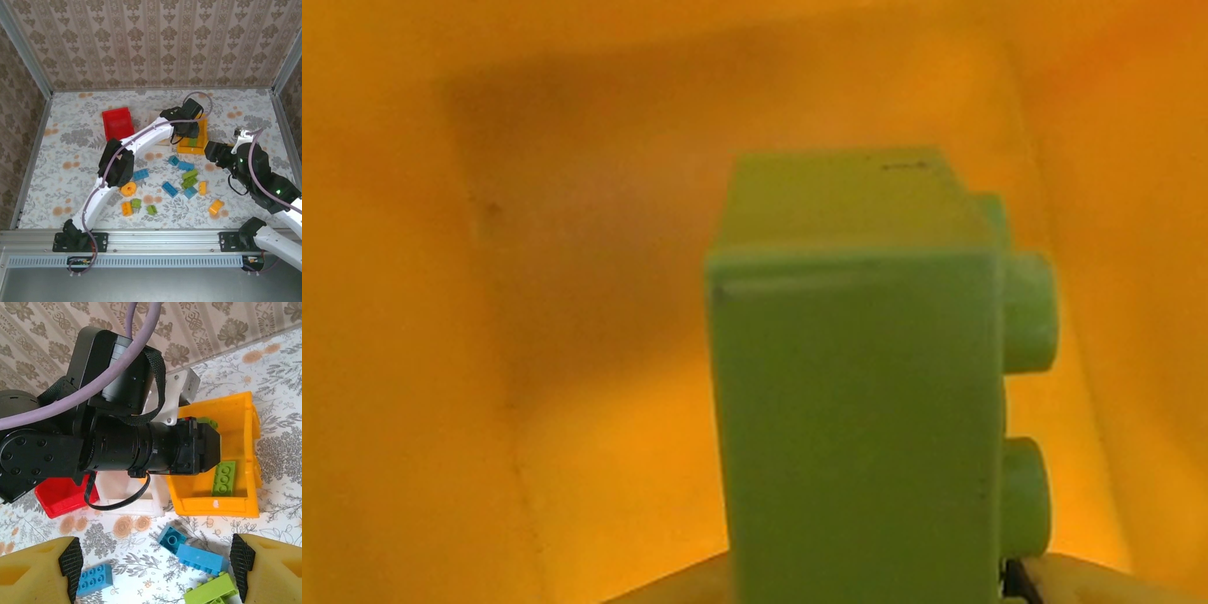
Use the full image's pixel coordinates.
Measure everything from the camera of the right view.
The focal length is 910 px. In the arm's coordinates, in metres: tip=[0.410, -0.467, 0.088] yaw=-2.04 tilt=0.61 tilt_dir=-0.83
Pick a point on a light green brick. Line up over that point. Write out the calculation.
Light green brick: at (858, 452)
Going straight down, the gripper lands at: (901, 597)
Gap right in the image ≈ -0.011 m
Gap up in the image ≈ 0.018 m
Image right, in the arm's axes = (cos(yaw), sin(yaw)) = (cos(-2.04), sin(-2.04)) = (-0.452, -0.892)
Image up, in the arm's axes = (-sin(yaw), cos(yaw)) = (0.892, -0.452)
Move = gap right × image right + gap up × image up = -0.011 × (-0.452, -0.892) + 0.018 × (0.892, -0.452) = (0.021, 0.002) m
Goal = tip + move = (0.410, -0.467) + (0.021, 0.002) = (0.431, -0.465) m
Length of the move = √(0.021² + 0.002²) = 0.021 m
Lined up to begin with (within 0.02 m)? 0.021 ≥ 0.02, so no
